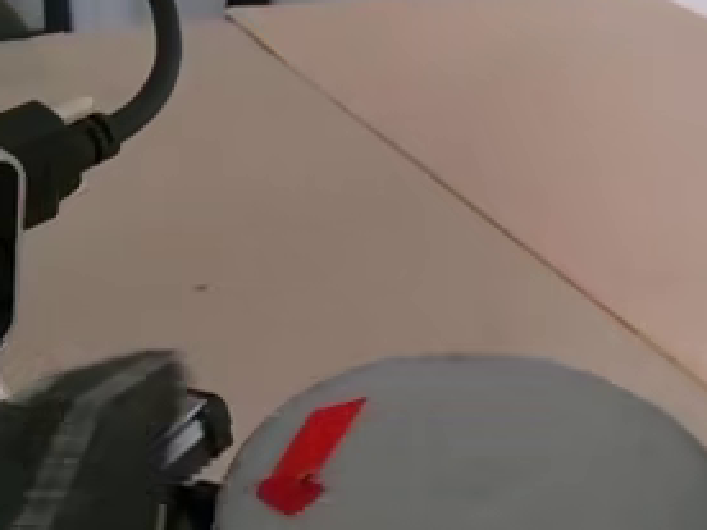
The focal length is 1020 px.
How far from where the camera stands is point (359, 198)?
523 millimetres

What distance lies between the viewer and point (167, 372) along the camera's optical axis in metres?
0.104

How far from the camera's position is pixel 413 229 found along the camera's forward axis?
0.502 m

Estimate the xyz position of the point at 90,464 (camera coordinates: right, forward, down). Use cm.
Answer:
(-2.0, 7.6, 1.5)

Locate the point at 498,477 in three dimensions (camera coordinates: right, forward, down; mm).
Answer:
(13, 90, 19)

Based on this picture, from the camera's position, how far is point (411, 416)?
0.097 meters

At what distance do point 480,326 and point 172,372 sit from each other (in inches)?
13.33

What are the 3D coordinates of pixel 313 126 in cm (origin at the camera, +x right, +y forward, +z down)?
(-2.3, 59.4, -8.0)

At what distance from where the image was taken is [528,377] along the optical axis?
0.329 ft

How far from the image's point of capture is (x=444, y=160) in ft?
1.869

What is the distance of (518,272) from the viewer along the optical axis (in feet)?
1.556

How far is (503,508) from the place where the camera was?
0.282ft

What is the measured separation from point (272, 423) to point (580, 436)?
29 millimetres

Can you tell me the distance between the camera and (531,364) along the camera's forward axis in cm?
10.1
